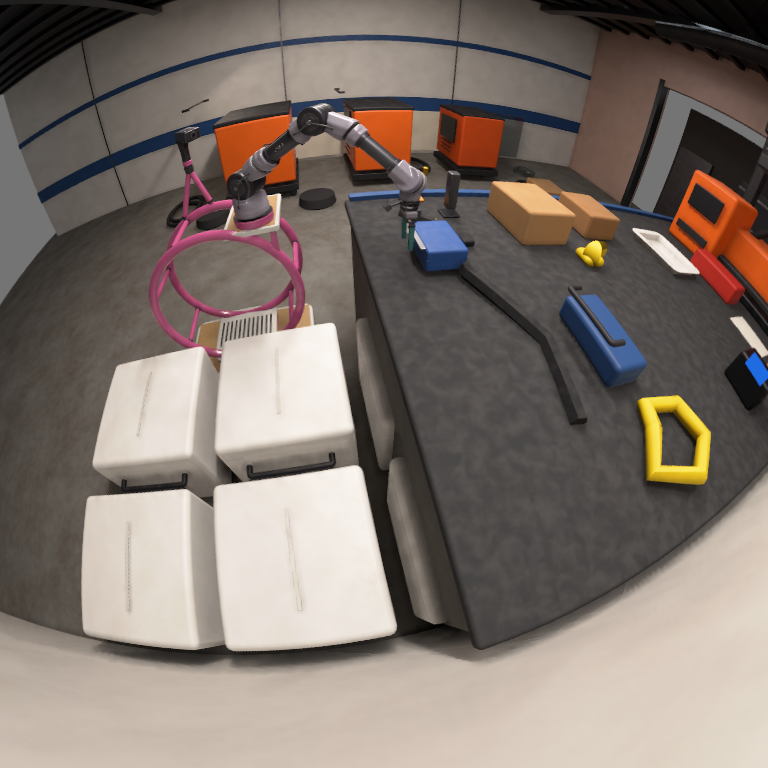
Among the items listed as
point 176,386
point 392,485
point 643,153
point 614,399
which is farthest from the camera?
point 643,153

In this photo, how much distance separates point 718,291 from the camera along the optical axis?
4.379ft

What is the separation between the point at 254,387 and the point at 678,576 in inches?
61.76

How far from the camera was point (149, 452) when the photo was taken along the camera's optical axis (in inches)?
47.00

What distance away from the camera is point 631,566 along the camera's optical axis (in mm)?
603

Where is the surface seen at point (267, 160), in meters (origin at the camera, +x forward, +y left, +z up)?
(1.022, 0.426, 0.818)

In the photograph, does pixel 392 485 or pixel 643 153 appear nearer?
pixel 392 485

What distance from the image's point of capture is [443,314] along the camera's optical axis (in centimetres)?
108.1

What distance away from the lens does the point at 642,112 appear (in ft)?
10.100

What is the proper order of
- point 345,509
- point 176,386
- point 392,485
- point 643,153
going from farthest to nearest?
point 643,153
point 176,386
point 392,485
point 345,509

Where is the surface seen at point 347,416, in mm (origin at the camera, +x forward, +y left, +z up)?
(1331, 142, -127)

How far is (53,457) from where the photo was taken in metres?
1.611

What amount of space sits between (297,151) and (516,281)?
4962 millimetres

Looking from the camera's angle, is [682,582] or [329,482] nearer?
[682,582]

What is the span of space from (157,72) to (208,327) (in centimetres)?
462.1

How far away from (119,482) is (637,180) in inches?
284.05

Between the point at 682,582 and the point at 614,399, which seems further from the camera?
the point at 614,399

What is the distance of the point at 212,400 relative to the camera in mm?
1574

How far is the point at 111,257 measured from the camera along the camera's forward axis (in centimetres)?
311.0

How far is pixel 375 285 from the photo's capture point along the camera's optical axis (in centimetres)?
116.3

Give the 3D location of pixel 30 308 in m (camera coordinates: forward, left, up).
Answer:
(2.657, 4.562, 0.974)

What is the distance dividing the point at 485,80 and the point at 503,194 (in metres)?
4.858

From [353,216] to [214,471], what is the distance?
135.9 cm
